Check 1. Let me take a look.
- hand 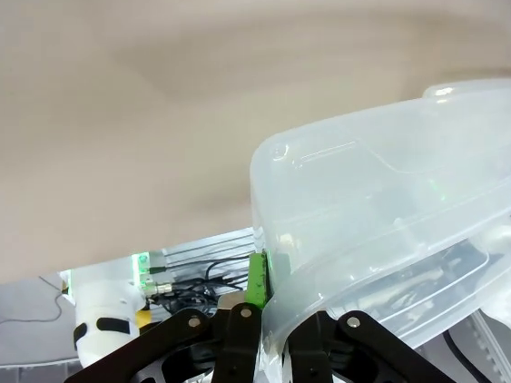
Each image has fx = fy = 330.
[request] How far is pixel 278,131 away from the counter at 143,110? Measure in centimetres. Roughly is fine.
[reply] Roughly 15cm in a straight line.
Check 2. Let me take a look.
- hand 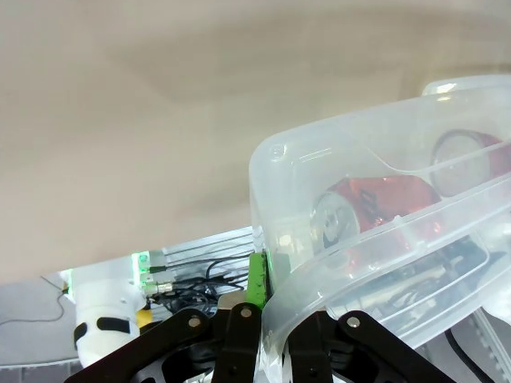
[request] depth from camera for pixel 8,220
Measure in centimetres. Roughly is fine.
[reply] I'd say 32cm.
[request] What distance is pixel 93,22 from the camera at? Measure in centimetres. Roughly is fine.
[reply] Close to 23cm.
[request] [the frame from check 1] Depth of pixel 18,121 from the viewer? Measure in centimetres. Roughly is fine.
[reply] It's 26cm away.
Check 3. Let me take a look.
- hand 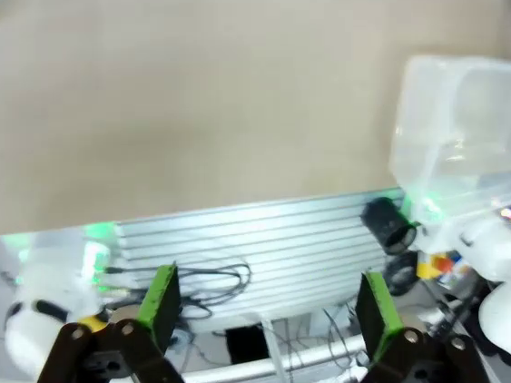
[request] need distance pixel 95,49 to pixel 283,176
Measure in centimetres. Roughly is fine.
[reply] It's about 26cm.
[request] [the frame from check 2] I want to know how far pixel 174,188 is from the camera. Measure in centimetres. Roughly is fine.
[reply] That's 37cm.
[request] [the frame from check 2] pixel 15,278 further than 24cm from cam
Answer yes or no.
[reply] Yes.
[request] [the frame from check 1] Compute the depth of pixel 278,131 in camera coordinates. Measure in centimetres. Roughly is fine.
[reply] Roughly 36cm.
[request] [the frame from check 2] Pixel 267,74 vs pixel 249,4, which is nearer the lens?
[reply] Pixel 249,4 is nearer the lens.
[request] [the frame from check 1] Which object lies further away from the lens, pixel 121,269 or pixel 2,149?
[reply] Pixel 121,269 is further.
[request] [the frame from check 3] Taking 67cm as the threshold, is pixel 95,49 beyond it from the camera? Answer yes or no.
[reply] No.
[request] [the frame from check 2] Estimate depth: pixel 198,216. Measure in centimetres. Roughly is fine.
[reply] Pixel 198,216 sits about 42cm away.
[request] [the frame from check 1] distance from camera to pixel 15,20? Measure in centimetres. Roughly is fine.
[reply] 20cm from the camera.
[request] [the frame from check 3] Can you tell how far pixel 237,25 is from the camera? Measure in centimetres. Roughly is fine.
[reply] I'd estimate 29cm.
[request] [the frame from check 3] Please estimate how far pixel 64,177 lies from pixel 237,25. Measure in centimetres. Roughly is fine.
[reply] Close to 25cm.
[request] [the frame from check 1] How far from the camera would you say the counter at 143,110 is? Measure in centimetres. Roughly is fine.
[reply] Approximately 30cm.
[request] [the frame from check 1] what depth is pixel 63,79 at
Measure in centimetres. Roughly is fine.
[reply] I'd estimate 25cm.
